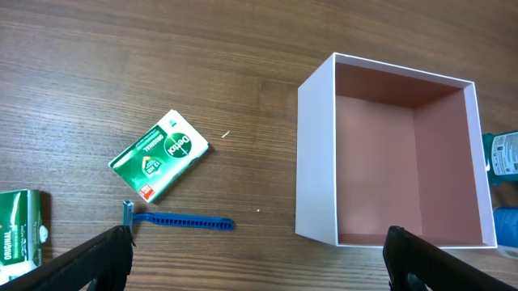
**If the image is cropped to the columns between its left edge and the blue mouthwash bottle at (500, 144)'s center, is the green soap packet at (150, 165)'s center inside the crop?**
Yes.

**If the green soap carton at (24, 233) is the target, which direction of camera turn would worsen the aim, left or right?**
Right.

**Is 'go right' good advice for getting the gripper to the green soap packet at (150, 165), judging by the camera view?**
No.

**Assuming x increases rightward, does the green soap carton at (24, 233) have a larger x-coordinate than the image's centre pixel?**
No.

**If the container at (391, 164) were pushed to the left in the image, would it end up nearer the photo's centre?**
Yes.

